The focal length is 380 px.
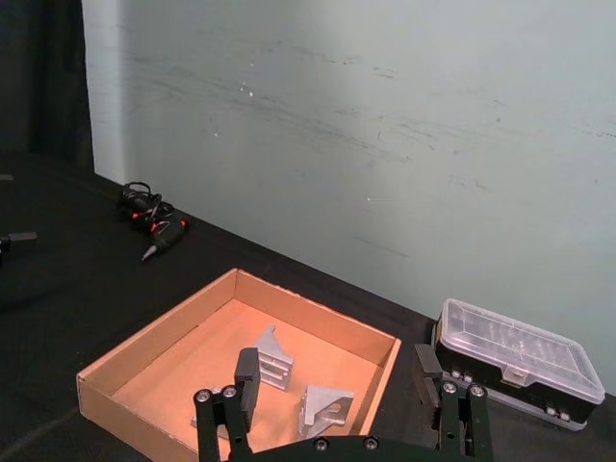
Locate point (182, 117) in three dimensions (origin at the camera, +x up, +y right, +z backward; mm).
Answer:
(284, -310, -940)

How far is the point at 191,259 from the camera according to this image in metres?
0.513

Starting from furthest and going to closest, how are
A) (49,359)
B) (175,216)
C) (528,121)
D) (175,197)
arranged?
(175,197) > (528,121) > (175,216) > (49,359)

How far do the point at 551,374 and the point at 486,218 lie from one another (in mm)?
365

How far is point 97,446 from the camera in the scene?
0.873ft

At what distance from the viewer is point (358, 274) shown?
846 millimetres

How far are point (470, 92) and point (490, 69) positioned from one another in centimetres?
4.4

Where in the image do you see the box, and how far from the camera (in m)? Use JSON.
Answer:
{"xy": [144, 351], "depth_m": 0.326}

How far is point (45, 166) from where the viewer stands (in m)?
0.685

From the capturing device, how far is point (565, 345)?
419mm

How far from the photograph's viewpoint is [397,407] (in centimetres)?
35.6

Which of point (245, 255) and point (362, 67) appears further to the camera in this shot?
point (362, 67)

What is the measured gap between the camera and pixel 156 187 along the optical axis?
1052mm

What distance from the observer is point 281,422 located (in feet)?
1.026

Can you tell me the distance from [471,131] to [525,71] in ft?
0.382

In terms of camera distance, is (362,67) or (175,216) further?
(362,67)

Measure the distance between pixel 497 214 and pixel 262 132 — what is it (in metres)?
0.510

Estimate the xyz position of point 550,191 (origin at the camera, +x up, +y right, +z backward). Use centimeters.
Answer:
(6.8, 40.6, -62.8)
